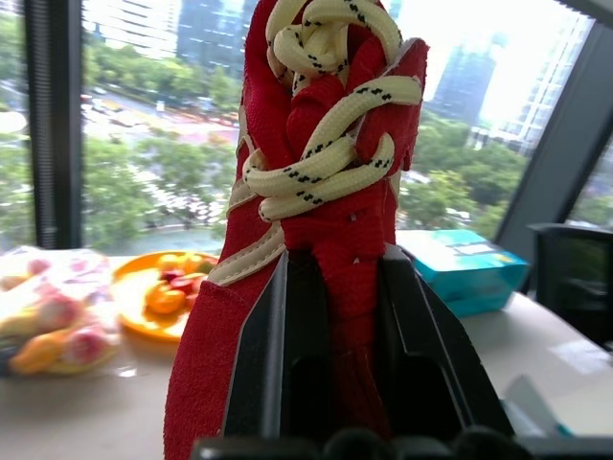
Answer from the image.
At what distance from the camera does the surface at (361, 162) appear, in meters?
Around 0.078m
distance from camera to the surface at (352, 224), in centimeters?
Around 7.7cm
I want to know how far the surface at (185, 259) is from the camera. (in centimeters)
Around 57.0cm
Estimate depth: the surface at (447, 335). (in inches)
Around 2.5in
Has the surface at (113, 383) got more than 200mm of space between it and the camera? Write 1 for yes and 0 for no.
1
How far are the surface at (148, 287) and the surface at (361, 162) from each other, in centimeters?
Around 50.3cm
